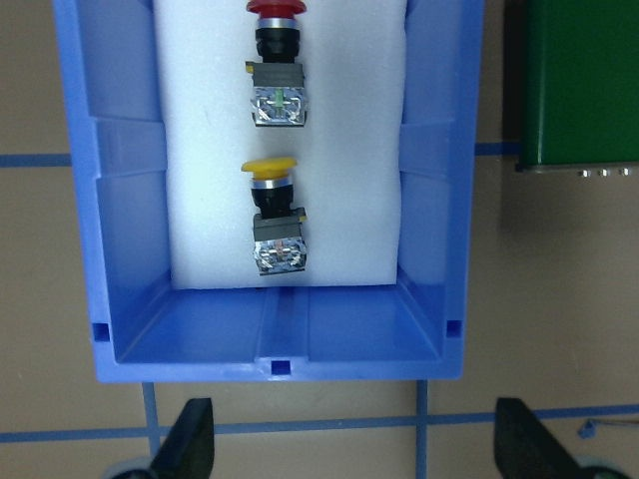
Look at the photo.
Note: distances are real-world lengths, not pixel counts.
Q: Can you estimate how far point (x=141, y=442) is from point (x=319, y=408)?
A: ~15.4 cm
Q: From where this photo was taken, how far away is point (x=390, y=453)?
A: Depth: 41.3 cm.
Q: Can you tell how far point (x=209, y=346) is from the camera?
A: 29.1 cm.
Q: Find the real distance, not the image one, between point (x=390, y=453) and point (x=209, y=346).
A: They're about 21.8 cm apart.
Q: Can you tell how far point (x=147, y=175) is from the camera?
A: It's 31.1 cm away.
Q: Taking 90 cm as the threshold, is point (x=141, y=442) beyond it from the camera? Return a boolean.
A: false
